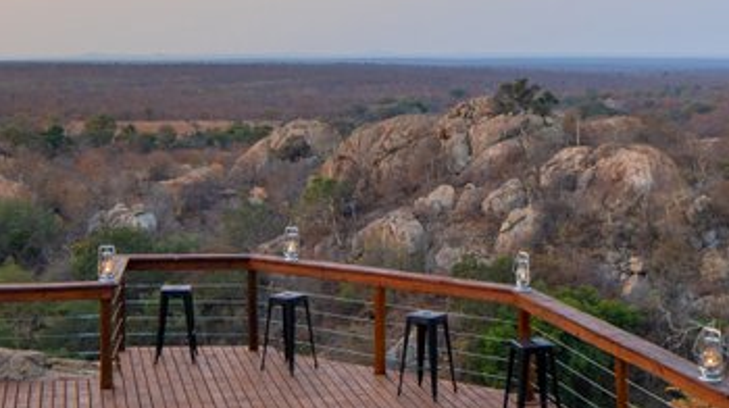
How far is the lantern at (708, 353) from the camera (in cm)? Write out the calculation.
Endpoints: (707, 325), (714, 383)
True size ≈ 26.5 cm
Apparent size = √((714 − 707)² + (383 − 325)²) = 58 px
Focal length ≈ 1040 px
Depth = focal length × true size ÷ apparent size = 1040 × 26.5 ÷ 58 = 475.2 cm
